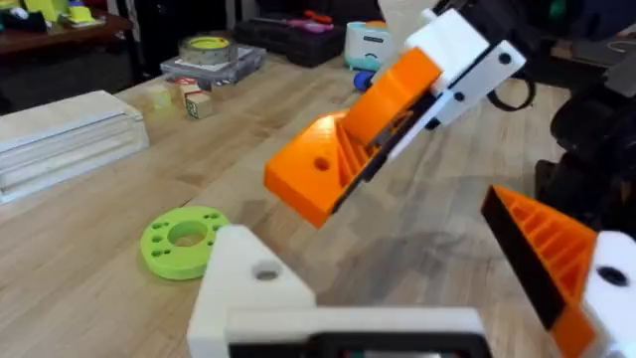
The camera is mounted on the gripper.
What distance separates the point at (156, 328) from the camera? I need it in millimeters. Estimated at 301mm.
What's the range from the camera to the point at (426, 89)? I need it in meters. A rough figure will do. Somewhere near 0.20m.
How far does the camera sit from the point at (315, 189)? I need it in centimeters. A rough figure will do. The depth is 17cm.
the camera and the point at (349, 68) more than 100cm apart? No.
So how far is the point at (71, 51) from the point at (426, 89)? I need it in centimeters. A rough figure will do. That's roughly 394cm.
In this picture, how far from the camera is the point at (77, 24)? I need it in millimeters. Somewhere near 1328mm.
